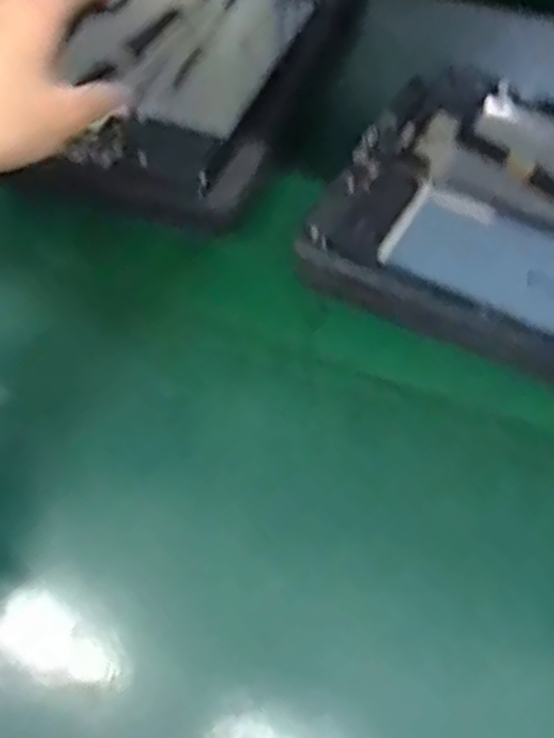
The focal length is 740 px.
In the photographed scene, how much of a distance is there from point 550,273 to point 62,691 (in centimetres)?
31.7

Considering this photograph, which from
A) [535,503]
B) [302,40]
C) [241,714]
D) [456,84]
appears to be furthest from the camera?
[302,40]

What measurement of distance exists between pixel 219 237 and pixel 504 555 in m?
0.223

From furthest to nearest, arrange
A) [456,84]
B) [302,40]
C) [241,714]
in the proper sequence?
[302,40], [456,84], [241,714]

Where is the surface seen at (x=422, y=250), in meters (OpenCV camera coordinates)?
(0.073, -0.059, 0.370)

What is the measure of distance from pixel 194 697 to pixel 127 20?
40.2 centimetres

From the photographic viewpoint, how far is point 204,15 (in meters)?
0.493

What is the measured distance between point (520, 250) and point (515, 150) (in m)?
0.068

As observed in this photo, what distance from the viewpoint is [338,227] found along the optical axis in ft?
1.239

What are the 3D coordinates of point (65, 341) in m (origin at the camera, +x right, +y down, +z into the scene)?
(-0.107, -0.013, 0.400)

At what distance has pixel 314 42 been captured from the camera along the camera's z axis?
0.463 metres

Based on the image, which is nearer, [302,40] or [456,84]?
[456,84]

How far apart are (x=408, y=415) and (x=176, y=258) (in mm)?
151

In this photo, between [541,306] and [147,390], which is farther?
[147,390]

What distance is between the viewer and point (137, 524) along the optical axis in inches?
15.43

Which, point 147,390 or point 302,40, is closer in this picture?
point 147,390

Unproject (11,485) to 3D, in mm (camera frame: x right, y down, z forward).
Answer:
(-130, 59, 385)

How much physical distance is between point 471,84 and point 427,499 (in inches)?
9.25

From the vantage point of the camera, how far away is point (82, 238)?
418 millimetres

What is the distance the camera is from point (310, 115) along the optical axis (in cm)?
44.8

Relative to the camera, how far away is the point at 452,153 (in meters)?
0.401

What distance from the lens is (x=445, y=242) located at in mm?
372

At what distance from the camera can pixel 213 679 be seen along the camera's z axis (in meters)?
0.373
